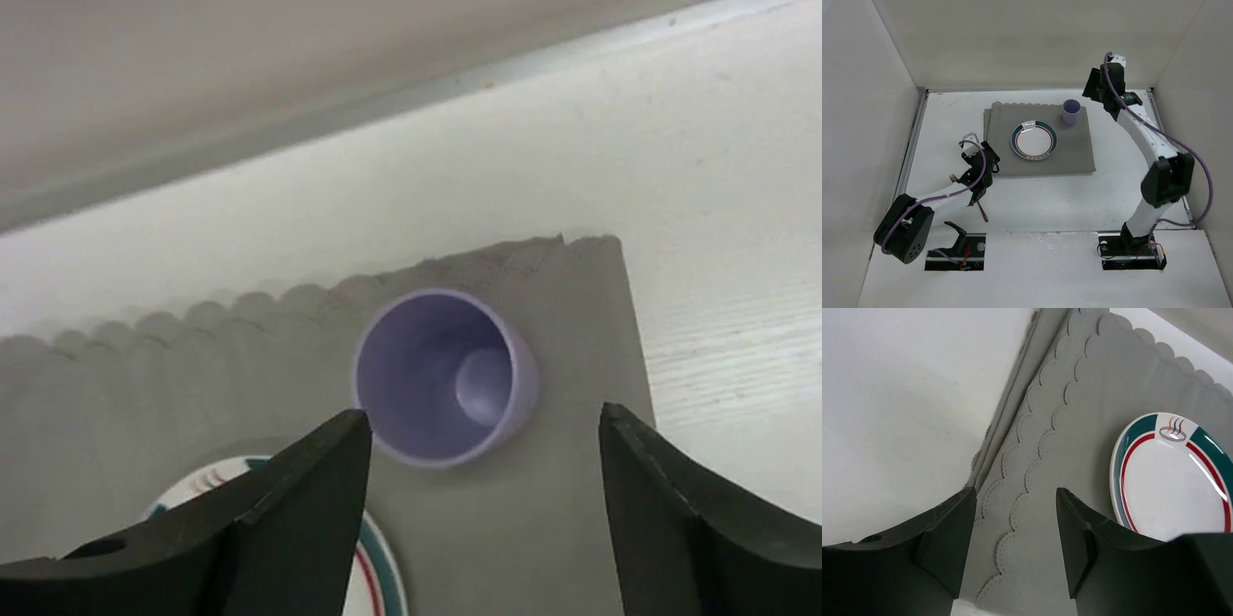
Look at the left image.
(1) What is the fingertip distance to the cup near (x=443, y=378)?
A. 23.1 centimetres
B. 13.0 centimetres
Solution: A
